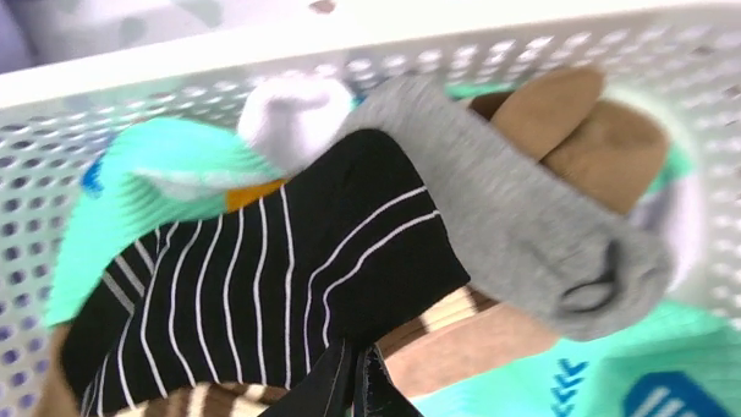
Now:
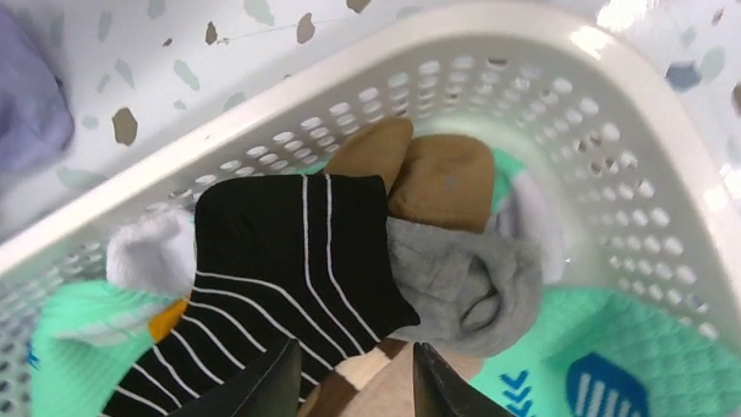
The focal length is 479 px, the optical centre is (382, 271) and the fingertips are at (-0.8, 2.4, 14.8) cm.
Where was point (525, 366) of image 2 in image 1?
[588, 358]
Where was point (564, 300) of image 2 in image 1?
[671, 313]
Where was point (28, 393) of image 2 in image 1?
[62, 219]
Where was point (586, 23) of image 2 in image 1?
out of view
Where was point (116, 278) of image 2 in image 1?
[249, 134]
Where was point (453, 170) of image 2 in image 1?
[626, 148]
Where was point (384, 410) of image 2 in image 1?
[441, 357]
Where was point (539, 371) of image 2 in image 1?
[600, 367]
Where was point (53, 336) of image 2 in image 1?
[133, 171]
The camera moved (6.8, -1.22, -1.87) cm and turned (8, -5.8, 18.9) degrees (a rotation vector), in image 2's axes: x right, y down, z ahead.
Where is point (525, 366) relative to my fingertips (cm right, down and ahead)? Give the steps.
In image 1: (588, 358)
Lens distortion: small
Corrected for the turn = (588, 358) rotated by (-8, 5.8, -18.9) degrees = (684, 348)
Parallax in x = 684 - 525 = 159 px
Pixels from centre = 684 - 382 = 302 px
Depth = (focal length * move right - pixels from centre * move ahead) / parallax = (479 * 6.8 - 302 * (-1.87)) / 159 = (3257.2 - (-564.74)) / 159 = 3821.94 / 159 = 24.0 cm
Right of the camera = (x - centre x) * depth / focal length = (525 - 382) * 24.0 / 479 = 7.2 cm
Down from the camera = (y - centre y) * depth / focal length = (366 - 271) * 24.0 / 479 = 4.8 cm
Offset = (right, down, depth) - fingertips = (7.2, 4.8, 24.0) - (-0.8, 2.4, 14.8) = (8.0, 2.4, 9.2) cm
If I closed now, would that point be between the fingertips? no
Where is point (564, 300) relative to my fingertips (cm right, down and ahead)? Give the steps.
In image 1: (671, 313)
Lens distortion: small
Corrected for the turn = (671, 313) rotated by (-8, 5.8, -18.9) degrees = (753, 273)
Parallax in x = 753 - 564 = 189 px
Pixels from centre = 753 - 382 = 371 px
Depth = (focal length * move right - pixels from centre * move ahead) / parallax = (479 * 6.8 - 371 * (-1.87)) / 189 = (3257.2 - (-693.77)) / 189 = 3950.97 / 189 = 20.9 cm
Right of the camera = (x - centre x) * depth / focal length = (564 - 382) * 20.9 / 479 = 7.9 cm
Down from the camera = (y - centre y) * depth / focal length = (300 - 271) * 20.9 / 479 = 1.3 cm
Offset = (right, down, depth) - fingertips = (7.9, 1.3, 20.9) - (-0.8, 2.4, 14.8) = (8.7, -1.1, 6.1) cm
If I closed now, would that point be between the fingertips? no
